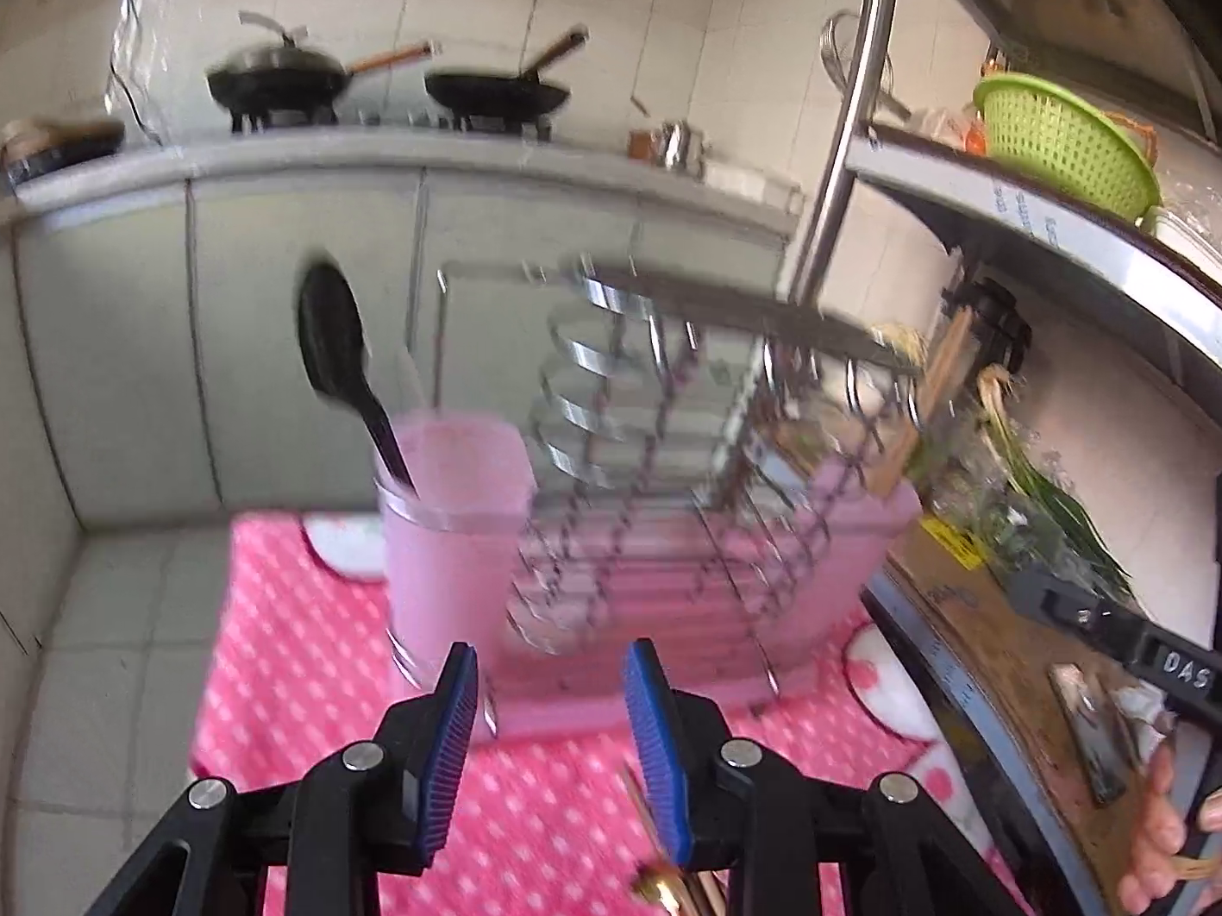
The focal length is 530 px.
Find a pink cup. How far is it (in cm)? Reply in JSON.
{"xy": [452, 535], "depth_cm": 18.7}
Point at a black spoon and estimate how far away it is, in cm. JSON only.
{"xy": [327, 313], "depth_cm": 14.6}
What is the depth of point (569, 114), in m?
1.128
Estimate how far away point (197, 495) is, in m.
0.921
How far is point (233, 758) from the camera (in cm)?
22.6
